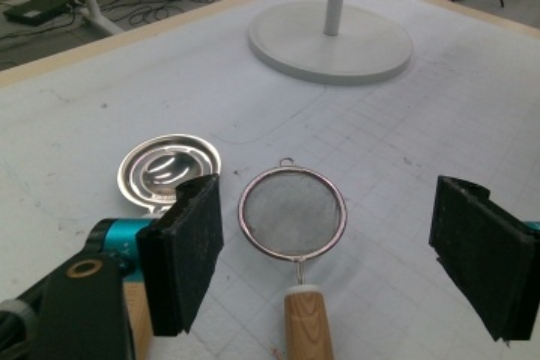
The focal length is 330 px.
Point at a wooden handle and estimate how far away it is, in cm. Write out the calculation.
Pixel: (309, 342)
Endpoints: (287, 325), (327, 322)
Span in pixels = sqrt((327 - 287)^2 + (325 - 322)^2) = 40 px
True span: about 2.0 cm
Distance = focal length * true span / span in pixels = 330 * 2.0 / 40 = 16.5 cm
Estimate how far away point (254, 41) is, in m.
0.383
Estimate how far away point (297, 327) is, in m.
0.161
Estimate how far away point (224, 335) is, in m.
0.179
